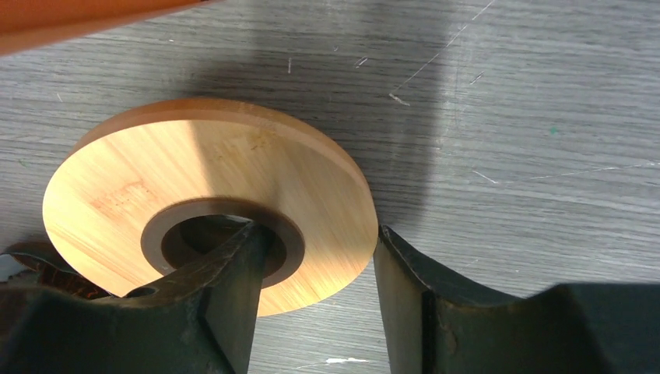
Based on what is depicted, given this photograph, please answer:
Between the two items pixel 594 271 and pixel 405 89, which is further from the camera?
pixel 594 271

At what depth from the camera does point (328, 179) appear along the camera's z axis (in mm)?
112

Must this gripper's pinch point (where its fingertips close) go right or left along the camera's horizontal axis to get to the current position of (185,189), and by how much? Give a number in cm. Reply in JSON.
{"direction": "left", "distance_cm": 4.4}

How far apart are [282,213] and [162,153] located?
0.044 m

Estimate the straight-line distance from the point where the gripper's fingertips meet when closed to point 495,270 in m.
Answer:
0.085

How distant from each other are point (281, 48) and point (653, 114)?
0.422 feet

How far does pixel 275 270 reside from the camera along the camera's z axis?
0.457 ft

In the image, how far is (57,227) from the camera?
0.412 ft

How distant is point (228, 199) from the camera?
0.381 feet

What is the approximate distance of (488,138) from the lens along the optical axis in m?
0.124

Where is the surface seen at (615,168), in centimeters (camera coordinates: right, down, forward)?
(10.8, -0.8, 12.4)

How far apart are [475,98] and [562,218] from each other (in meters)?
0.067

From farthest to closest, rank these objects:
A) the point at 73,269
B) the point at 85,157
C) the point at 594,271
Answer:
the point at 73,269
the point at 594,271
the point at 85,157

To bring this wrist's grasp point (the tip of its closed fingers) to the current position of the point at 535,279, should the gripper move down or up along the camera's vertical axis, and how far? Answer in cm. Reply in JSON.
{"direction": "down", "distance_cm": 2.3}

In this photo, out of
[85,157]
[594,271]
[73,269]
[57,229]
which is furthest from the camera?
[73,269]

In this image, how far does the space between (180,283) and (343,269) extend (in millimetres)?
72

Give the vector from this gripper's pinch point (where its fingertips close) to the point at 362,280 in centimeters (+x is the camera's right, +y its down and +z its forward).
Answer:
(2.2, 2.7, 2.2)

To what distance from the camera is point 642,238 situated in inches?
5.45

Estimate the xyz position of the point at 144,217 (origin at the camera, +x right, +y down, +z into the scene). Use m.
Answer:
(-0.066, 0.010, 0.122)

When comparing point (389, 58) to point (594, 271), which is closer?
point (389, 58)

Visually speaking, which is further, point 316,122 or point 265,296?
point 265,296

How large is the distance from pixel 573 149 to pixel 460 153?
0.131ft

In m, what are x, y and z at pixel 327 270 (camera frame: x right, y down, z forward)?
(0.001, 0.033, 0.140)

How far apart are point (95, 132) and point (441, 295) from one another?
11.3 centimetres

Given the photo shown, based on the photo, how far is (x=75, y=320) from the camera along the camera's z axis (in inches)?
1.61

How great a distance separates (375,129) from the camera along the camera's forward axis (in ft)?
0.421

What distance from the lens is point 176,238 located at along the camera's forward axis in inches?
5.38
